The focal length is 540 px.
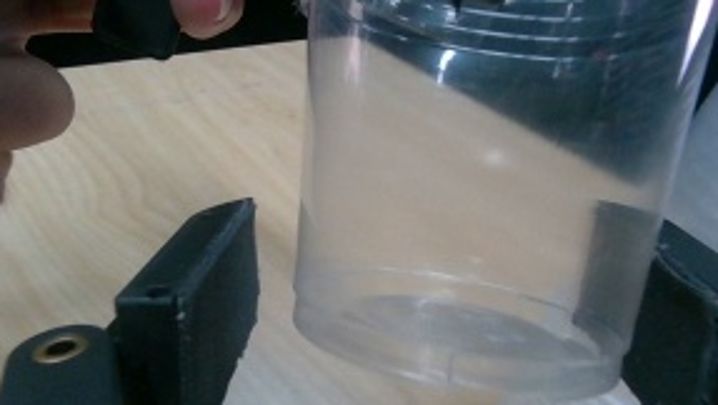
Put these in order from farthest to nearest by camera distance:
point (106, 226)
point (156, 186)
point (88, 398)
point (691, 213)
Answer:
point (156, 186), point (106, 226), point (691, 213), point (88, 398)

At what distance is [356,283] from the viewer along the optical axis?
0.246 ft

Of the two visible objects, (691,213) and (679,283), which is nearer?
(679,283)

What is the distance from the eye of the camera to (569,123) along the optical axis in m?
0.07

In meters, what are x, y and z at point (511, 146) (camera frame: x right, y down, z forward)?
(0.019, -0.007, 0.066)

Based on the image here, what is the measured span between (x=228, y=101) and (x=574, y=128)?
41.6 centimetres

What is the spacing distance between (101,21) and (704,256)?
0.14m

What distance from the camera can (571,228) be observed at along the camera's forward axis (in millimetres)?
70

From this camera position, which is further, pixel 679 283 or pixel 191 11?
pixel 191 11

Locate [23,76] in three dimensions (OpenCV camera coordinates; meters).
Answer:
(-0.074, -0.028, 0.120)

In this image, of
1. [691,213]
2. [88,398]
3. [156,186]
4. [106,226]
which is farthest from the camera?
[156,186]

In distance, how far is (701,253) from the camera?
8.4 centimetres

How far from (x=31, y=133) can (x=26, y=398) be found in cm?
8.1

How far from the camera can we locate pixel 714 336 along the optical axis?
7.0cm

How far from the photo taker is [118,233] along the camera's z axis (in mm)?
297

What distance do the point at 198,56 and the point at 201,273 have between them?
18.98 inches

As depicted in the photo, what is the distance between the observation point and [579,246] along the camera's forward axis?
7.0 cm

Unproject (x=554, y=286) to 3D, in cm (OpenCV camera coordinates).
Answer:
(2.6, 1.1, 7.1)

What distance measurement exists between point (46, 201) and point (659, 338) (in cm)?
31.8

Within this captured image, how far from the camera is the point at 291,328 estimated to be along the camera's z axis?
265 mm

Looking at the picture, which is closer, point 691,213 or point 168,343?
point 168,343

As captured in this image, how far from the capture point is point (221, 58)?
1.712 ft
